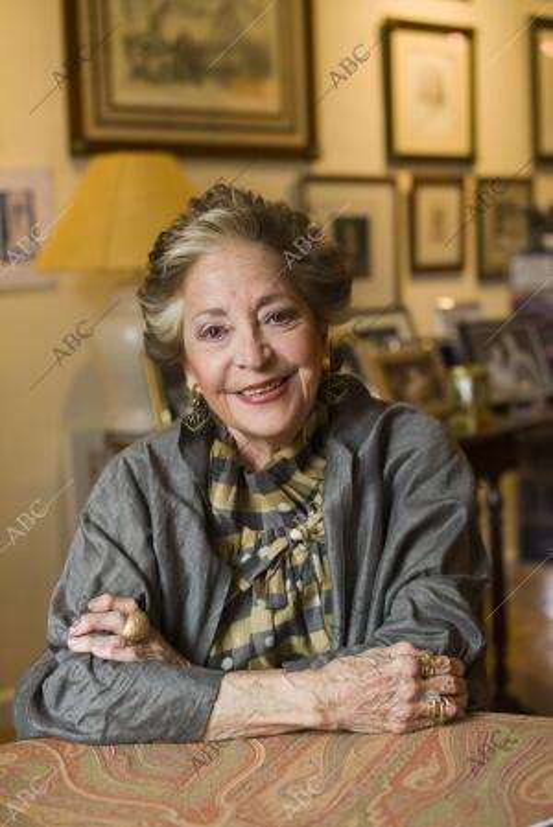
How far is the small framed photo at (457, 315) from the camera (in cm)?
456.6
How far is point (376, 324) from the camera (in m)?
4.191
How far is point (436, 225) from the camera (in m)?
4.586
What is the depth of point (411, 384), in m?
3.615
